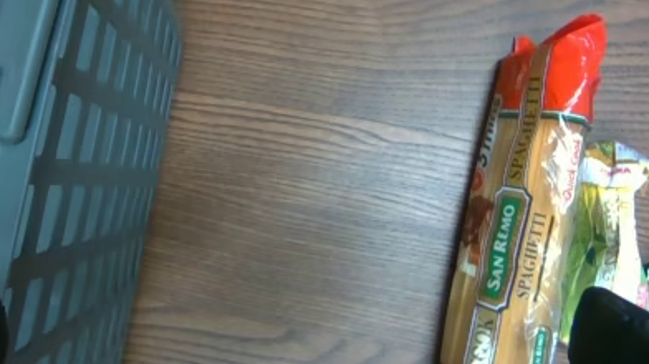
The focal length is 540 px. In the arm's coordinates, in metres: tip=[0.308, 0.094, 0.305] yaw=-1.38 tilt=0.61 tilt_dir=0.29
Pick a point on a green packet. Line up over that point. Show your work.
Green packet: at (616, 172)
Spot straight below the gripper: (308, 234)
Gap right in the image ~ 0.199 m
Gap up in the image ~ 0.043 m
Image right, in the arm's axes = (cos(yaw), sin(yaw)) = (cos(-1.38), sin(-1.38)) = (0.190, -0.982)
Image up, in the arm's axes = (-sin(yaw), cos(yaw)) = (0.982, 0.190)
Move = gap right * image right + gap up * image up = 0.199 * (0.190, -0.982) + 0.043 * (0.982, 0.190) = (0.080, -0.187) m
Target = tip + move = (0.308, 0.094) + (0.080, -0.187) = (0.388, -0.093) m
Distance to move = sqrt(0.080**2 + (-0.187)**2) = 0.203 m
Lined up before moving (within 0.02 m)? 0.203 >= 0.02, so no
